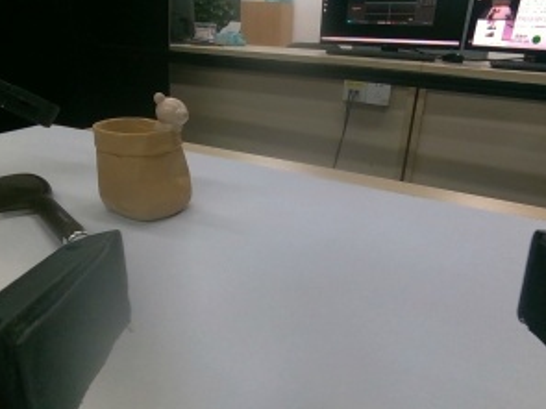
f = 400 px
How wide does the hand have to open to take the small tan cup? 74mm
